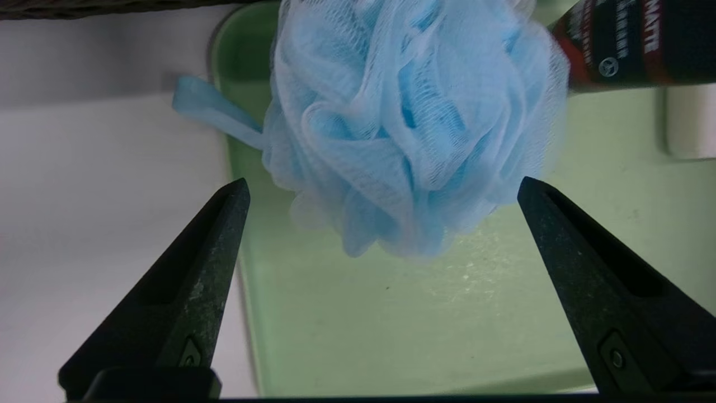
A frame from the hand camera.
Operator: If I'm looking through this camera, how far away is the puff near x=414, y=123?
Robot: It's about 12.9 centimeters away.
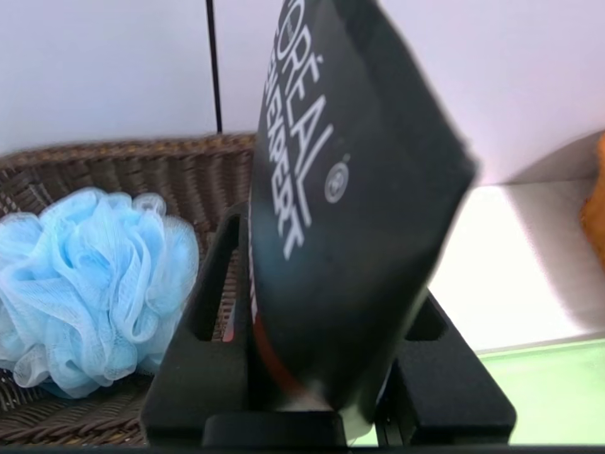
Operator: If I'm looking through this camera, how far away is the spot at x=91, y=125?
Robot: It's about 28.2 centimeters away.
